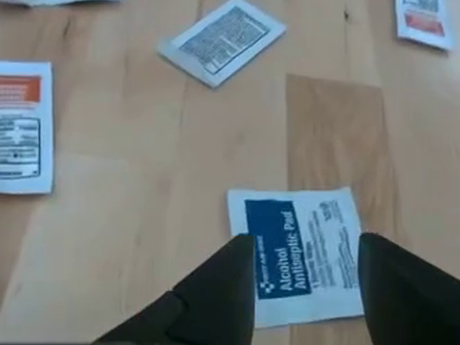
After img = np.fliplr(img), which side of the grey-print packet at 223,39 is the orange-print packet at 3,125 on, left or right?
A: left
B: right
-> B
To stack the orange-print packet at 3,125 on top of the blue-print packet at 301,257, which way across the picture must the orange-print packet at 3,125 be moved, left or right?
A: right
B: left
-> A
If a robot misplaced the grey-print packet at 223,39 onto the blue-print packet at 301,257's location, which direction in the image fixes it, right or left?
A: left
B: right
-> A
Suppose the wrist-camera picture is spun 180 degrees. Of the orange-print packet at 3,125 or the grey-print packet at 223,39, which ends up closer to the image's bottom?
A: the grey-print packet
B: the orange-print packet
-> A
